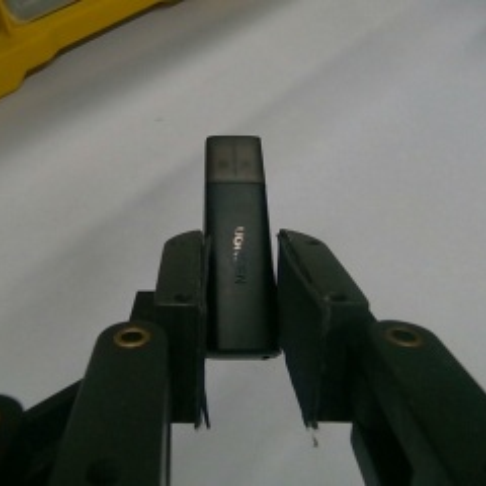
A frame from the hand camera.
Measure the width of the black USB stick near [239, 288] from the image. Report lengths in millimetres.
13 millimetres.
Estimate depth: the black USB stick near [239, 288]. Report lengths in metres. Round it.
0.09 metres.
